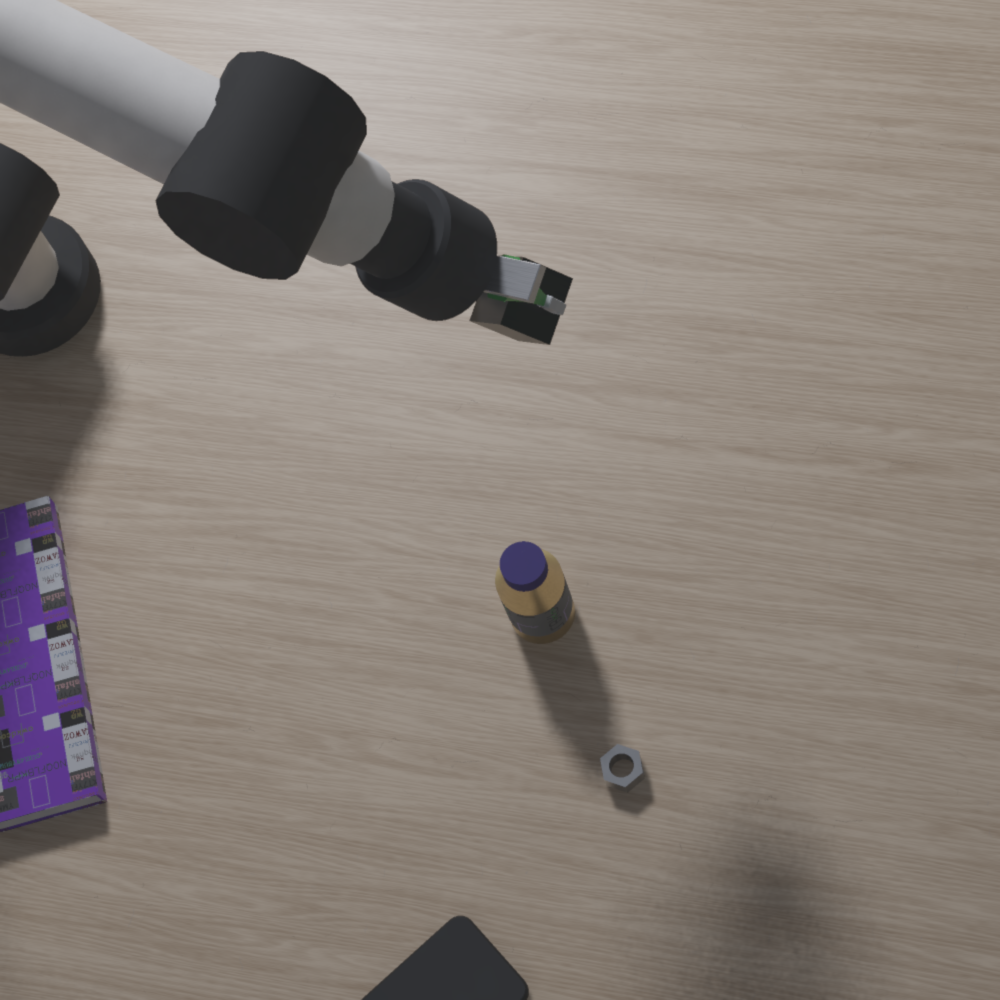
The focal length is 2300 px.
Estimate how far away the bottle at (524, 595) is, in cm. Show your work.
Actual size ≈ 4.4 cm
Edge pixels: (503, 604), (565, 579)
Size in pixels = √((565 - 503)² + (604 - 579)²) = 67 px
Distance from the camera = focal length · actual size / size in pixels = 2300 · 4.4 / 67 = 151.0 cm
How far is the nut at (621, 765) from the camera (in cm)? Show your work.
Actual size ≈ 3.2 cm
Edge pixels: (617, 744), (627, 792)
Size in pixels = √((627 - 617)² + (792 - 744)²) = 49 px
Distance from the camera = focal length · actual size / size in pixels = 2300 · 3.2 / 49 = 150.2 cm
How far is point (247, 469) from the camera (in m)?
1.639
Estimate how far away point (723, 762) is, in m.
1.497
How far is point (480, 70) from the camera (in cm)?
174.4
